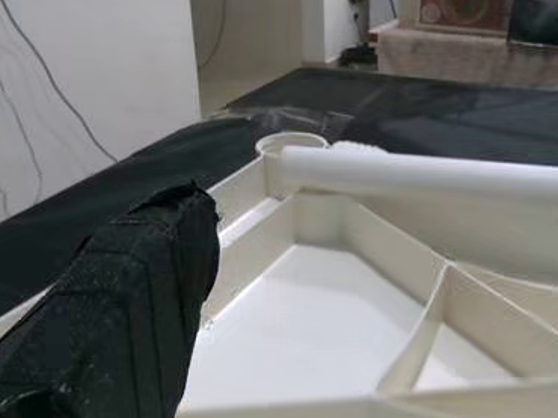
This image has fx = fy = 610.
(1) The point at [184, 279] closer than the point at [104, 331]? (Y/N)
Solution: N
(2) The point at [267, 92] or the point at [533, 302]: which one is farther away from the camera?
Solution: The point at [267, 92]
(3) Estimate the camera's range to the point at [340, 225]. (Unit: mm)
Solution: 369 millimetres
(4) Between the point at [309, 311] and the point at [534, 338], which is at greater depth?
Solution: The point at [309, 311]
(5) The point at [267, 92] from the point at [534, 338], distance? (Unit: mm)
Solution: 485 millimetres
